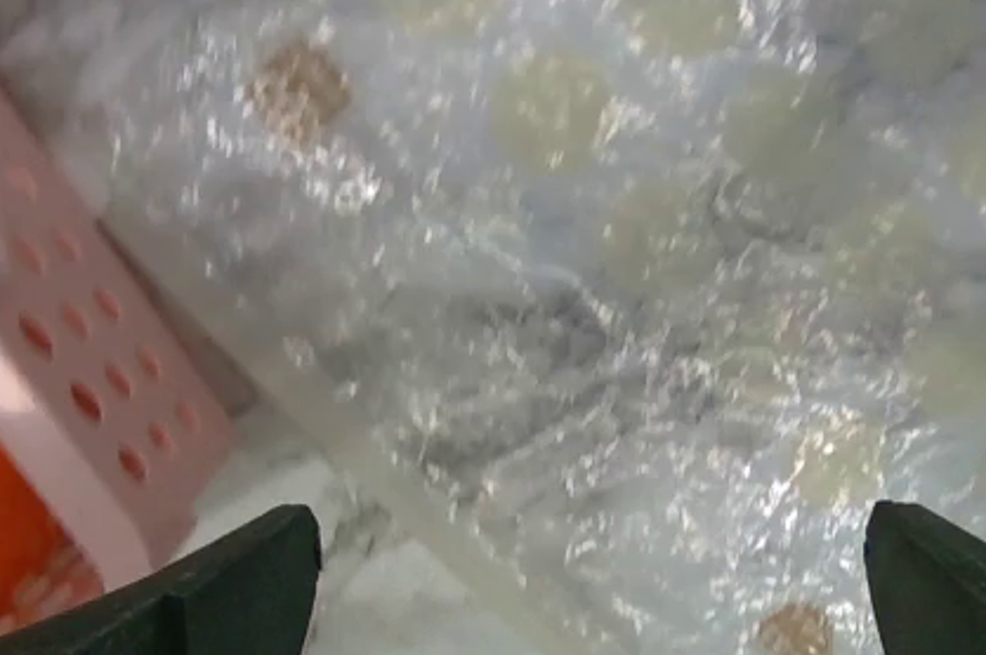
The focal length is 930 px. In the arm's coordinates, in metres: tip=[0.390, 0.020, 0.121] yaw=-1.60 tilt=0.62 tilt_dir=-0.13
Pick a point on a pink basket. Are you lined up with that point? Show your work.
Pink basket: pixel (50, 338)
Going straight down, the gripper lands at: (574, 373)
Offset right in the image ≈ -0.095 m
Offset up in the image ≈ 0.026 m
Image right, in the arm's axes = (cos(yaw), sin(yaw)) = (cos(-1.60), sin(-1.60)) = (-0.029, -1.000)
Image up, in the arm's axes = (-sin(yaw), cos(yaw)) = (1.000, -0.029)
Move = offset right × image right + offset up × image up = -0.095 × (-0.029, -1.000) + 0.026 × (1.000, -0.029) = (0.029, 0.094) m
Target = tip + move = (0.390, 0.020) + (0.029, 0.094) = (0.419, 0.114) m
Length of the move = √(0.029² + 0.094²) = 0.098 m
Lined up (within 0.02 m)? 0.098 ≥ 0.02, so no
